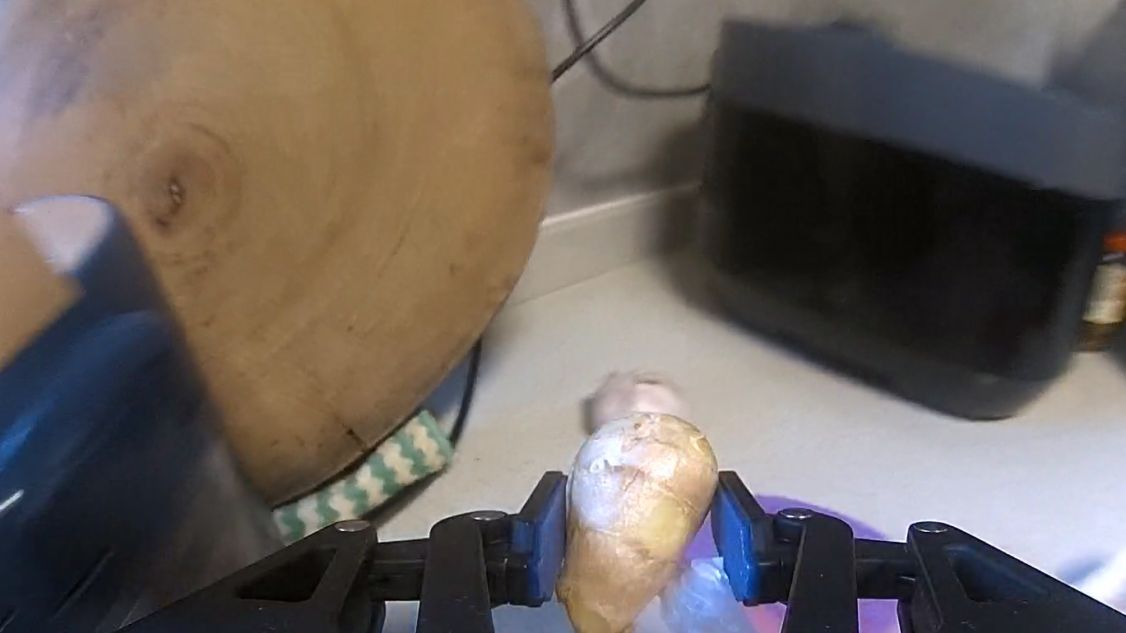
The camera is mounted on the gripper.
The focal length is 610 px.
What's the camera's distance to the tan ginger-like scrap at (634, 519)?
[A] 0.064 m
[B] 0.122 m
B
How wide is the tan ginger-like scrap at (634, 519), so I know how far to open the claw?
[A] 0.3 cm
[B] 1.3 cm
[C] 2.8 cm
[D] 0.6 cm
C
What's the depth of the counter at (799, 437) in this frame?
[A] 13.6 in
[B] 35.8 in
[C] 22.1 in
A
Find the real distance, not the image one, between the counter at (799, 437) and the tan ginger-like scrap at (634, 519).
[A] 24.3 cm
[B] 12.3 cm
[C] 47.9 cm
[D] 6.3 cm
A
